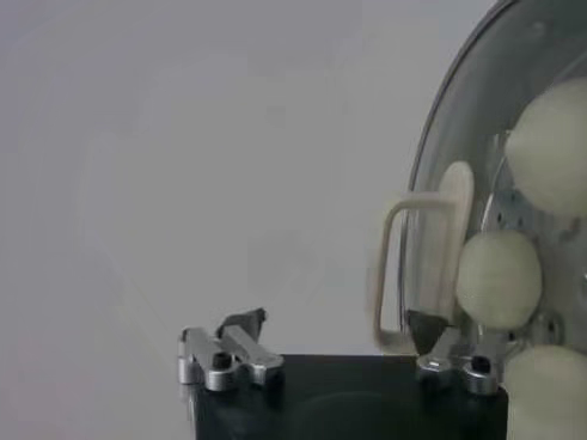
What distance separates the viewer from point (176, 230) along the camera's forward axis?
0.499 meters

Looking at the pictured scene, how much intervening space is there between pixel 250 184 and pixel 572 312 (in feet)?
1.204

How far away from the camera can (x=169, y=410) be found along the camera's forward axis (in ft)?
1.761

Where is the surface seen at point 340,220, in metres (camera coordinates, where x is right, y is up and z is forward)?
(0.062, -0.001, 0.515)

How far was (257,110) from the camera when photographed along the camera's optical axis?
19.54 inches

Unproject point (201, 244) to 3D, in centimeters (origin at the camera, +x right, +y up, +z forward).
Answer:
(-11.4, -3.1, 50.3)

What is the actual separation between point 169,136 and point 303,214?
0.622ft

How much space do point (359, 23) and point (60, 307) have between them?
20.55 inches

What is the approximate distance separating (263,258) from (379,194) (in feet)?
0.569

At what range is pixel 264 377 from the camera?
14.7 centimetres

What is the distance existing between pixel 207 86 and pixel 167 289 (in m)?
0.257

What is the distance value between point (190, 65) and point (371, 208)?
287 millimetres

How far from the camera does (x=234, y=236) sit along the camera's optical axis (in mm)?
507

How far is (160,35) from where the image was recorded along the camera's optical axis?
0.486 metres

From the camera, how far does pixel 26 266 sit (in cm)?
51.3

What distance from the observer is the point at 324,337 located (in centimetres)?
53.1

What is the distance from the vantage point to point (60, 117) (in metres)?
0.500

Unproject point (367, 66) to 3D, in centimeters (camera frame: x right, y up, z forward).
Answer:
(9.6, 19.8, 50.2)
